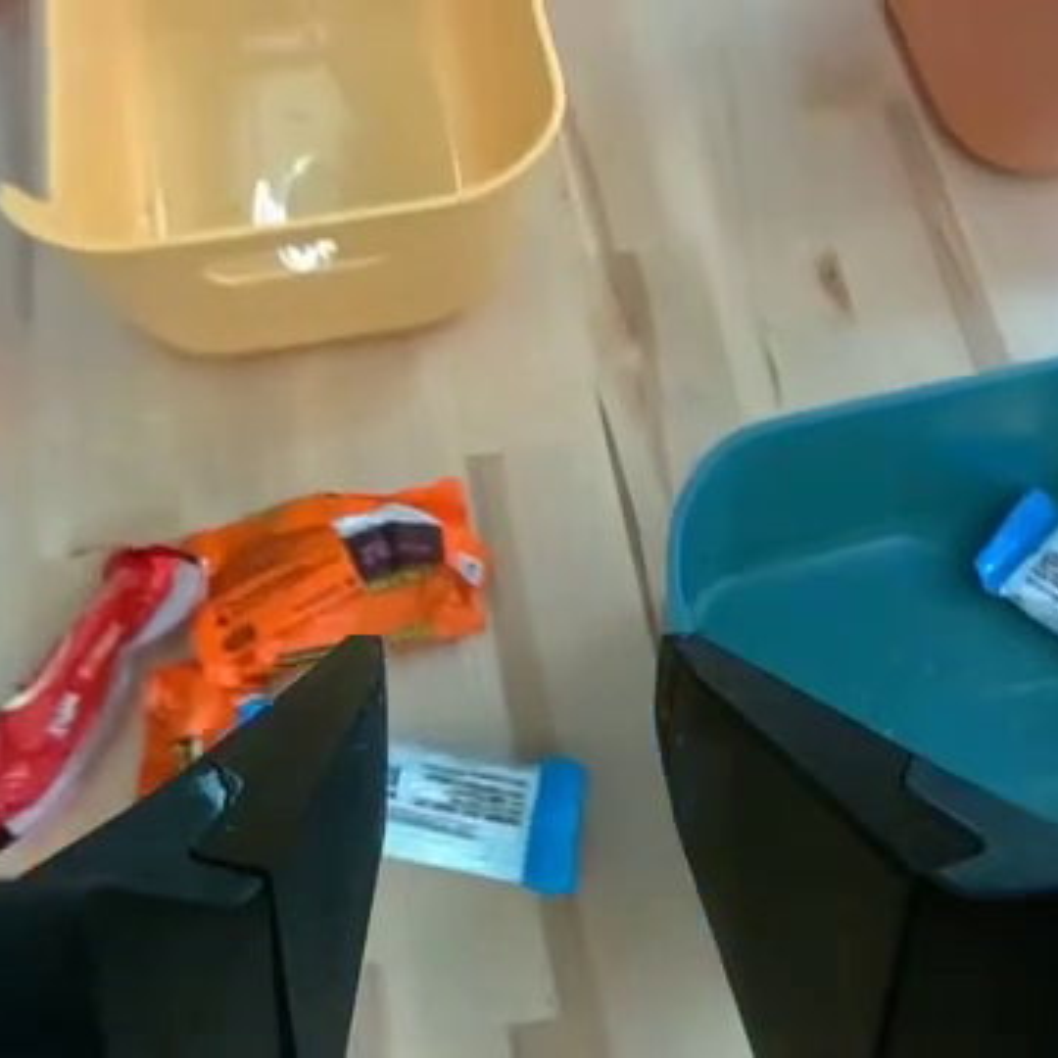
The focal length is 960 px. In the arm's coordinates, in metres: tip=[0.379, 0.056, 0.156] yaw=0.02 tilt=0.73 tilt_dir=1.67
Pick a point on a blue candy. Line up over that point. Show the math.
Blue candy: pixel (468, 809)
Where the gripper would land: (538, 800)
Offset right in the image ≈ -0.018 m
Offset up in the image ≈ -0.003 m
Image right, in the arm's axes = (cos(yaw), sin(yaw)) = (cos(0.02), sin(0.02)) = (1.000, 0.020)
Image up, in the arm's axes = (-sin(yaw), cos(yaw)) = (-0.020, 1.000)
Move = offset right * image right + offset up * image up = -0.018 * (1.000, 0.020) + (-0.003) * (-0.020, 1.000) = (-0.018, -0.003) m
Target = tip + move = (0.379, 0.056) + (-0.018, -0.003) = (0.361, 0.053) m
Length of the move = sqrt((-0.018)^2 + (-0.003)^2) = 0.018 m
Lined up already (within 0.02 m)? 0.018 < 0.02, so yes
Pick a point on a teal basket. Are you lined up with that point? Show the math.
Teal basket: pixel (903, 530)
Where the gripper would land: (538, 800)
Offset right in the image ≈ 0.105 m
Offset up in the image ≈ 0.074 m
Image right, in the arm's axes = (cos(yaw), sin(yaw)) = (cos(0.02), sin(0.02)) = (1.000, 0.020)
Image up, in the arm's axes = (-sin(yaw), cos(yaw)) = (-0.020, 1.000)
Move = offset right * image right + offset up * image up = 0.105 * (1.000, 0.020) + 0.074 * (-0.020, 1.000) = (0.104, 0.076) m
Target = tip + move = (0.379, 0.056) + (0.104, 0.076) = (0.483, 0.132) m
Length of the move = sqrt(0.104^2 + 0.076^2) = 0.129 m
Lined up (within 0.02 m)? 0.129 >= 0.02, so no
